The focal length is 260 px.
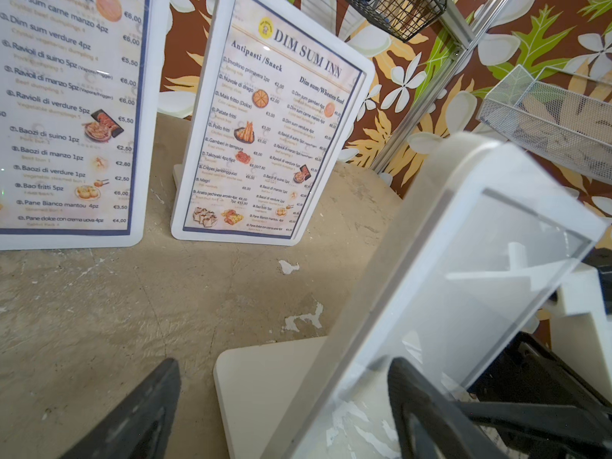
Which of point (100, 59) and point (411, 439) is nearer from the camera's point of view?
point (411, 439)

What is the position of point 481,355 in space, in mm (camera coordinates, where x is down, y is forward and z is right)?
(66, 152, 97)

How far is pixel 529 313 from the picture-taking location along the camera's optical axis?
5.95 inches

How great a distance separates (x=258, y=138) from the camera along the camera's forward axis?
24.9 cm

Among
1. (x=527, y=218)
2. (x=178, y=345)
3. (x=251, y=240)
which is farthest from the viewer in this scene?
(x=251, y=240)

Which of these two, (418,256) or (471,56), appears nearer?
(418,256)

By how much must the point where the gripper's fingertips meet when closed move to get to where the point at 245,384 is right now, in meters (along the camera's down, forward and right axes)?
(0.063, 0.102, -0.041)

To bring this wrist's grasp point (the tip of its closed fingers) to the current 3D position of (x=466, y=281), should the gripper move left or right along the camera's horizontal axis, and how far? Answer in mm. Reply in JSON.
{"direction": "right", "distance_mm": 66}

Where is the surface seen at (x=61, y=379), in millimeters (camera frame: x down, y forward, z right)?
(86, 147, -150)

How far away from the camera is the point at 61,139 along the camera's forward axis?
0.164 metres

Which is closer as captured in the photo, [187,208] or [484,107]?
[187,208]

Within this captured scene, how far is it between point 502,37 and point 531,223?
2.762ft

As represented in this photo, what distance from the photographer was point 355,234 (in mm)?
481

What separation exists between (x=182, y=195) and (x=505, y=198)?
0.238 m

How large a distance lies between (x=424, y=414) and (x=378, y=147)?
2.859 feet

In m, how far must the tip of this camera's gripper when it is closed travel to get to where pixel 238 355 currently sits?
0.134

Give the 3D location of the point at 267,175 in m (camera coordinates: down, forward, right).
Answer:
(-0.056, 0.278, -0.043)

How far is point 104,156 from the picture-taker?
184mm

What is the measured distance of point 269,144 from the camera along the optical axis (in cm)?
25.9

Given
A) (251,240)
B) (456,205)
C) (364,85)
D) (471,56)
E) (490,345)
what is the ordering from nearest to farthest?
(456,205)
(490,345)
(364,85)
(251,240)
(471,56)

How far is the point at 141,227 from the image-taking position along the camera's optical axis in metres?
0.224

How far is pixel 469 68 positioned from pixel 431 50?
0.410ft

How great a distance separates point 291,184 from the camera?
299 mm

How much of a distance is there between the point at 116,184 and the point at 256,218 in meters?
0.141

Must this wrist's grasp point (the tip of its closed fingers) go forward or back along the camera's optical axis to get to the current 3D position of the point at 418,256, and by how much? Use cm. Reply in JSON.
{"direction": "back", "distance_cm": 2.3}

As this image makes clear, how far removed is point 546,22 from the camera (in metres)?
0.619

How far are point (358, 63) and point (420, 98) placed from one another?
638 mm
